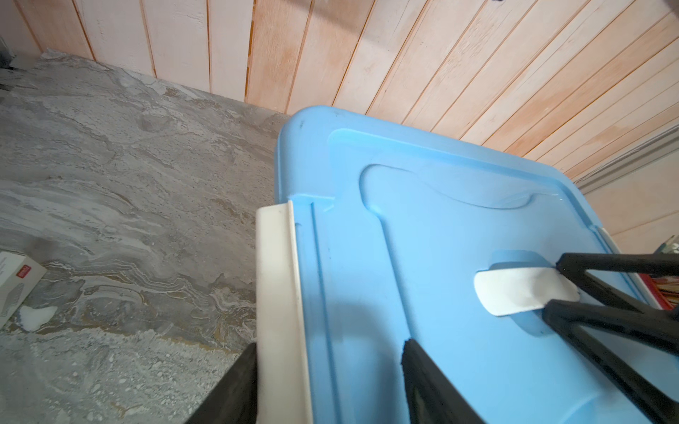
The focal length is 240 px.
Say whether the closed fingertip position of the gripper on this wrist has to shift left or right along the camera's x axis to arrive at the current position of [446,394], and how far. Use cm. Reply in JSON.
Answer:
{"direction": "right", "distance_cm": 3.3}

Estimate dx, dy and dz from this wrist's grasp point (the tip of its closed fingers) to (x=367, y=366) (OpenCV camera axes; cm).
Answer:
(1.5, 0.4, 0.0)

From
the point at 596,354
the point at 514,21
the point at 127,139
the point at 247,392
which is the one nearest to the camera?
the point at 247,392

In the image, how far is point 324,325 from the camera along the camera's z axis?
9.2 cm

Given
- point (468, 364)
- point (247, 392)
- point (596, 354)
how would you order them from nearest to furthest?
point (247, 392) → point (468, 364) → point (596, 354)

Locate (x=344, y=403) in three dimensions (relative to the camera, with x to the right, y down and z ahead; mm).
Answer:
(4, 59, 81)

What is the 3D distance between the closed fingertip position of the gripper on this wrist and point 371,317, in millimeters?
23

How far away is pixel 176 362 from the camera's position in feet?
0.681

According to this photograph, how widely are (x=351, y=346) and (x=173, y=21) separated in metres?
0.394

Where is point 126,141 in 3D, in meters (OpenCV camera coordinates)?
(-0.244, -0.086, 0.280)

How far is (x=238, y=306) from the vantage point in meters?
0.247

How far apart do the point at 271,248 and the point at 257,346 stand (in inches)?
1.36

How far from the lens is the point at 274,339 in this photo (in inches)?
3.35

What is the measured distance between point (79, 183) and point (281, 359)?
0.300 meters

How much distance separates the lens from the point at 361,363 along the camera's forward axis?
0.094 m

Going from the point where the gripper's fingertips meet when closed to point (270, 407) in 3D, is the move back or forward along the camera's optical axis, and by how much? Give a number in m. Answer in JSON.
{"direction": "back", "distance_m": 0.019}

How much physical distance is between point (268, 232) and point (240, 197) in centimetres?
22.1

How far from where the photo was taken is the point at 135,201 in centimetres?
25.5

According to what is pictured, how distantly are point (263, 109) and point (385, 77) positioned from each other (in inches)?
8.02

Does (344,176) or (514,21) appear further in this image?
(514,21)

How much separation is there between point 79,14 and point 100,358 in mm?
355

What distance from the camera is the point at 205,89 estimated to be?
1.182ft

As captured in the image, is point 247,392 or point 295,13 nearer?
point 247,392

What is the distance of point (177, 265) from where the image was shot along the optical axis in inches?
9.54

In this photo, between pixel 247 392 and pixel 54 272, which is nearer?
pixel 247 392

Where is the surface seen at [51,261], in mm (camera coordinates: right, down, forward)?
(-246, 35, 206)

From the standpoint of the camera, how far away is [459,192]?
17.7cm
